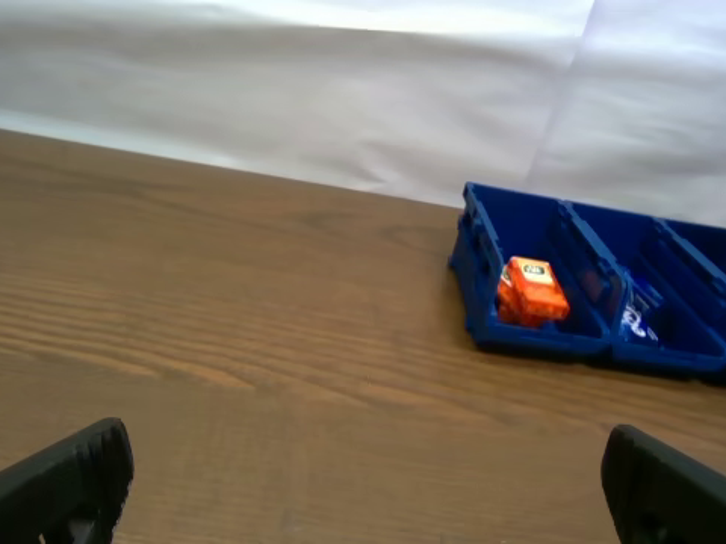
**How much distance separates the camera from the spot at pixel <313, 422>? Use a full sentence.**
From the lens, the spot at pixel <313, 422> is about 30.2 cm away.

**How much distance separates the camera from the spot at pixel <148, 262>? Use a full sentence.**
From the lens, the spot at pixel <148, 262> is about 40.8 cm away.

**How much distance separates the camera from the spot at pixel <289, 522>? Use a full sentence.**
From the lens, the spot at pixel <289, 522> is about 24.7 cm away.

